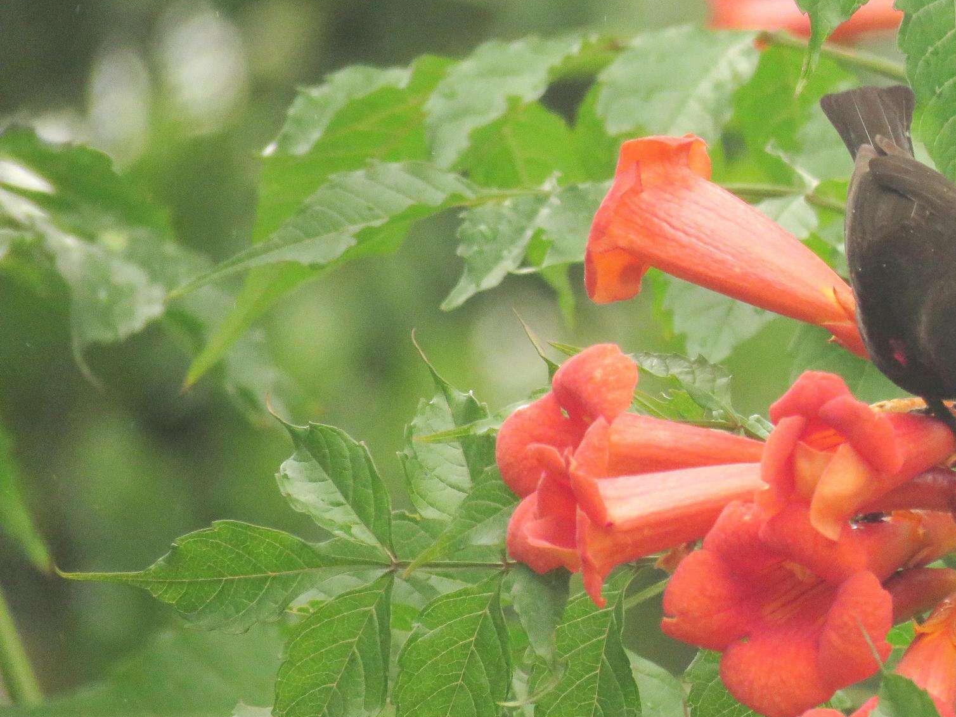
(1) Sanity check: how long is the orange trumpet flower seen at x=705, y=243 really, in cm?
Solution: I'd put the orange trumpet flower seen at x=705, y=243 at 7.0 cm.
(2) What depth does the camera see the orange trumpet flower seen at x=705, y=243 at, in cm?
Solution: Roughly 53.8 cm.
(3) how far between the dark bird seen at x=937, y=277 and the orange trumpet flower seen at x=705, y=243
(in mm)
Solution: Somewhere around 59 mm.
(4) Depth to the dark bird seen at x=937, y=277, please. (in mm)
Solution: 537 mm, roughly.
